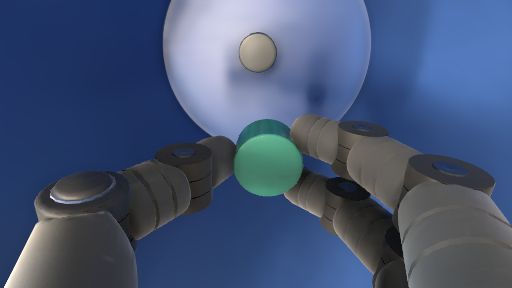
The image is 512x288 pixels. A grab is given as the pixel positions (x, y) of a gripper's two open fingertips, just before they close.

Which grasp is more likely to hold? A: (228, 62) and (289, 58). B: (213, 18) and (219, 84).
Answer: A

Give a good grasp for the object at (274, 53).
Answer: [[229, 43], [286, 59]]

